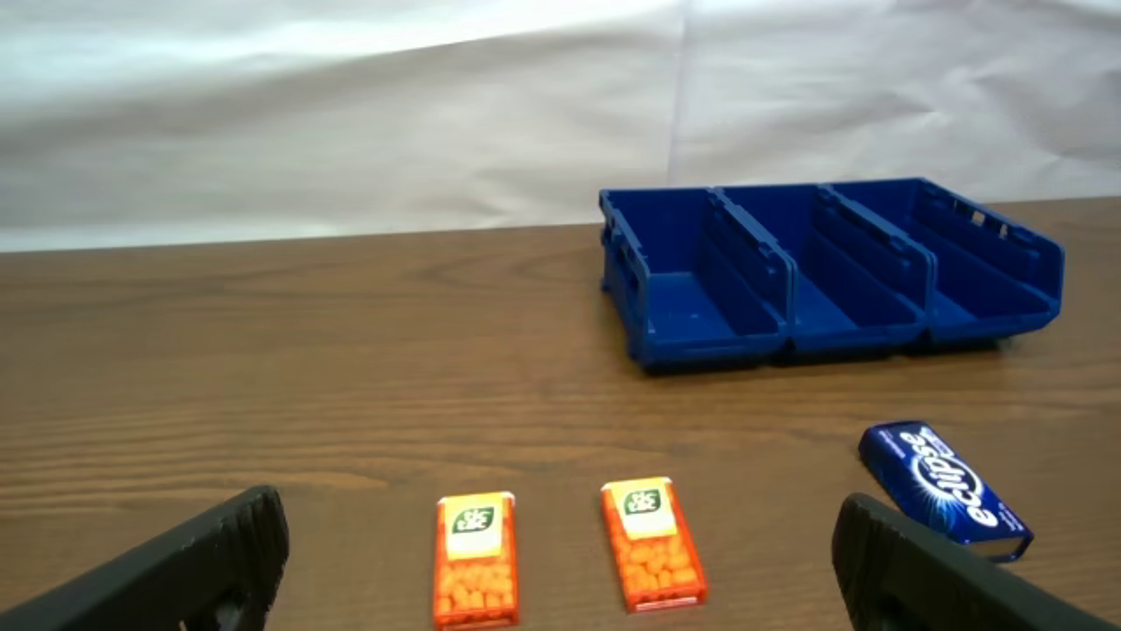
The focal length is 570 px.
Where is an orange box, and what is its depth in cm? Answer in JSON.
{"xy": [652, 540], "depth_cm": 27.1}
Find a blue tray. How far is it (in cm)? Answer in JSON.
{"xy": [757, 272], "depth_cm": 40.1}
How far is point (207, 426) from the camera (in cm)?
35.3
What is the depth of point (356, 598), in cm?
25.7
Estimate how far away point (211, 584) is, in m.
0.08
